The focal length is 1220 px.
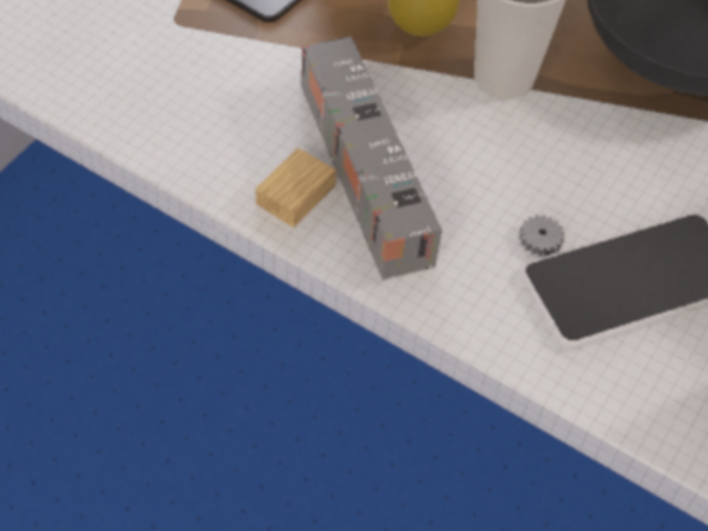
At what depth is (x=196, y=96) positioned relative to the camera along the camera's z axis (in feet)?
3.068

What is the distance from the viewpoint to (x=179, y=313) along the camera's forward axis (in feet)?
5.470

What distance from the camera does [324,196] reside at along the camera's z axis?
88.4cm

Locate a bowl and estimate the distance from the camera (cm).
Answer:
(699, 8), 101.2 cm

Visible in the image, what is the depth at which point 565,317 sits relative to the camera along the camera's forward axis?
2.707 ft

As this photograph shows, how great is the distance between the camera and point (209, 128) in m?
0.917

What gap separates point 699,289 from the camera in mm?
844

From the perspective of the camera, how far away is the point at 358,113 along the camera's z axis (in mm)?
873

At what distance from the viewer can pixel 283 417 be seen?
158.5cm
